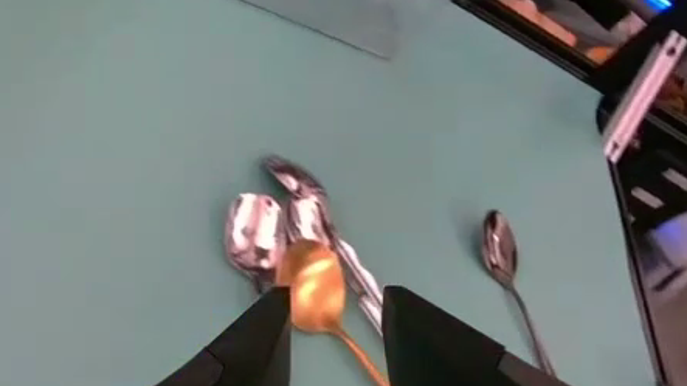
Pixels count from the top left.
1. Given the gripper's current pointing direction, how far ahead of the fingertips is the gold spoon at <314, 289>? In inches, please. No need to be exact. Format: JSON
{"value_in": 6}
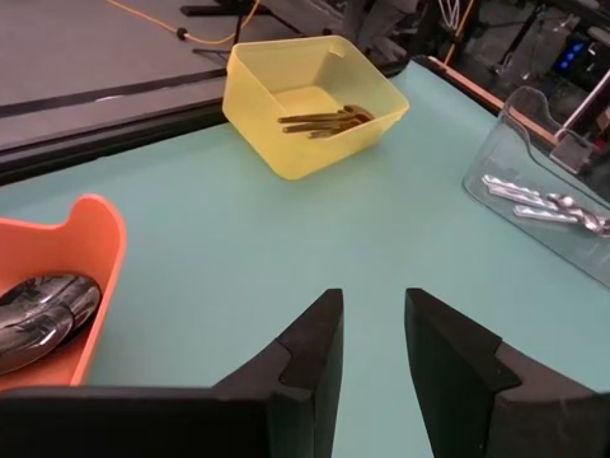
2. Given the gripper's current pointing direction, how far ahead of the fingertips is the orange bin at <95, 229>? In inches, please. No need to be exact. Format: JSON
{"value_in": 4}
